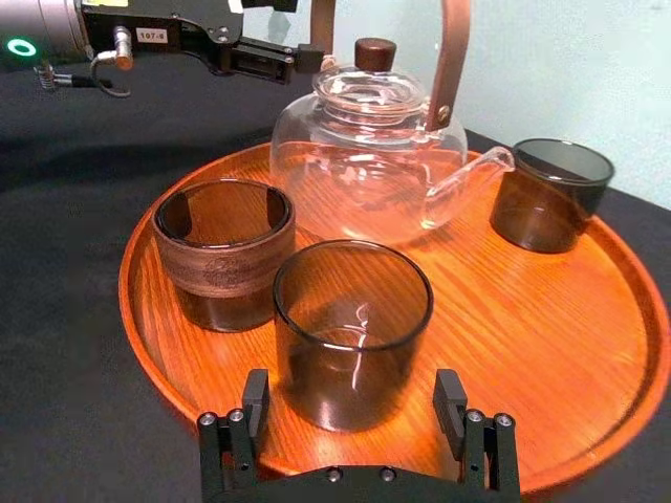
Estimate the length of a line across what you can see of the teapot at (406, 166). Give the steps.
Actual span ~ 12.3 cm
Edges: (354, 57), (435, 228)
Span in pixels = sqrt((435 - 354)**2 + (228 - 57)**2) = 189 px
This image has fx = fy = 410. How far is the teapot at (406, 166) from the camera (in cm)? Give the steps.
Depth = focal length * actual span / span in pixels = 410 * 12.3 / 189 = 26.7 cm
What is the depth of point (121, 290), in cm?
22.5
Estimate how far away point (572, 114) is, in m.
0.405
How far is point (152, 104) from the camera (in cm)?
51.1
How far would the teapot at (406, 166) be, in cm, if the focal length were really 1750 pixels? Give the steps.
Depth = focal length * actual span / span in pixels = 1750 * 12.3 / 189 = 113.9 cm
